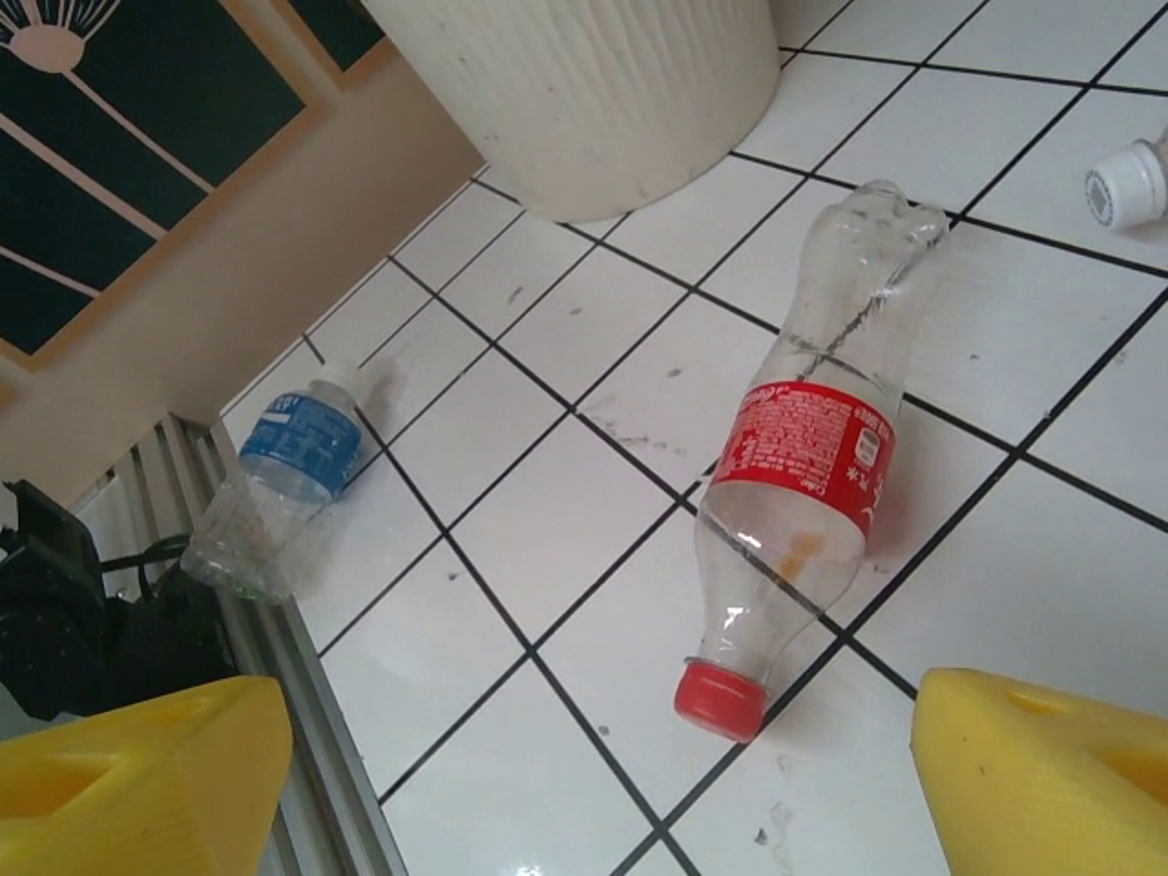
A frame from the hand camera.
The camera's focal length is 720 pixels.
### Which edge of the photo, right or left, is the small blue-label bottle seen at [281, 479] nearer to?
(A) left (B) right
A

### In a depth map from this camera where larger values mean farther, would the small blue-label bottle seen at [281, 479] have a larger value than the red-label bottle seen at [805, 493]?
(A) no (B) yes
B

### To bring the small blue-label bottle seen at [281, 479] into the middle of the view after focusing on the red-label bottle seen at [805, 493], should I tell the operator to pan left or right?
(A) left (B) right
A

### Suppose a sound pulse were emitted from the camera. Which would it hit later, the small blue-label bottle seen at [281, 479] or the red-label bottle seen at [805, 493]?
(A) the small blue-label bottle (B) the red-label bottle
A

